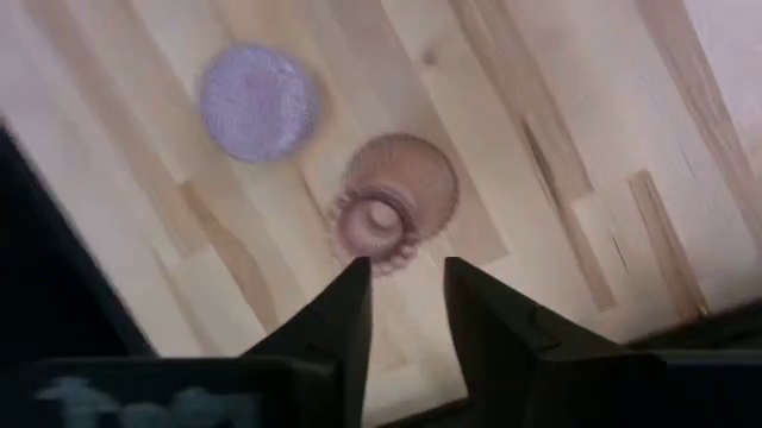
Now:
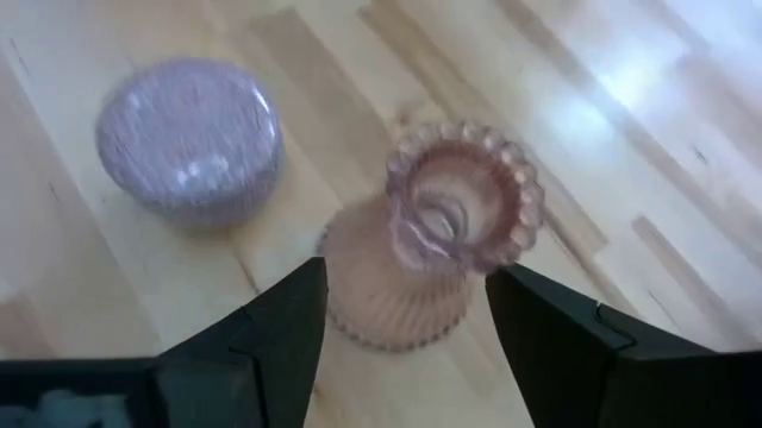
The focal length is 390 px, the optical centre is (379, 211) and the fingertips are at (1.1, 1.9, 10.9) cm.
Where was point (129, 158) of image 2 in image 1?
[217, 128]
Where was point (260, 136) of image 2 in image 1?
[295, 108]
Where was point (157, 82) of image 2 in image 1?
[227, 71]
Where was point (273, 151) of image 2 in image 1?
[305, 119]
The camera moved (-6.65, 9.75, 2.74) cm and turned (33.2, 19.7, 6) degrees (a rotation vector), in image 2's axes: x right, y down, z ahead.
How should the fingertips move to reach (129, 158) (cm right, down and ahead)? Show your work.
Same point in image 1: (217, 128)
Lens distortion: small
Corrected for the turn = (217, 128) rotated by (-33.2, -19.7, -6) degrees = (4, 407)
Parallax in y = 407 − 158 = 249 px
Pixels from centre = 407 − 211 = 196 px
Depth = (focal length × move down − pixels from centre × move ahead) ÷ parallax = (390 × 9.75 − 196 × 2.74) ÷ 249 = (3802.5 − 537.04) ÷ 249 = 3265.46 ÷ 249 = 13.1 cm
Right of the camera = (x − centre x) × depth ÷ focal length = (129 − 379) × 13.1 ÷ 390 = -8.4 cm
Down from the camera = (y − centre y) × depth ÷ focal length = (158 − 211) × 13.1 ÷ 390 = -1.8 cm
Offset = (right, down, depth) − fingertips = (-8.4, -1.8, 13.1) − (1.1, 1.9, 10.9) = (-9.5, -3.7, 2.2) cm
Between the fingers? no
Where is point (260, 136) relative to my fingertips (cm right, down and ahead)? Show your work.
Same point in image 1: (295, 108)
Lens distortion: small
Corrected for the turn = (295, 108) rotated by (-33.2, -19.7, -6) degrees = (129, 365)
Parallax in y = 365 − 136 = 229 px
Pixels from centre = 365 − 211 = 154 px
Depth = (focal length × move down − pixels from centre × move ahead) ÷ parallax = (390 × 9.75 − 154 × 2.74) ÷ 229 = (3802.5 − 421.96) ÷ 229 = 3380.54 ÷ 229 = 14.8 cm
Right of the camera = (x − centre x) × depth ÷ focal length = (260 − 379) × 14.8 ÷ 390 = -4.5 cm
Down from the camera = (y − centre y) × depth ÷ focal length = (136 − 211) × 14.8 ÷ 390 = -2.8 cm
Offset = (right, down, depth) − fingertips = (-4.5, -2.8, 14.8) − (1.1, 1.9, 10.9) = (-5.6, -4.7, 3.9) cm
Between the fingers? no
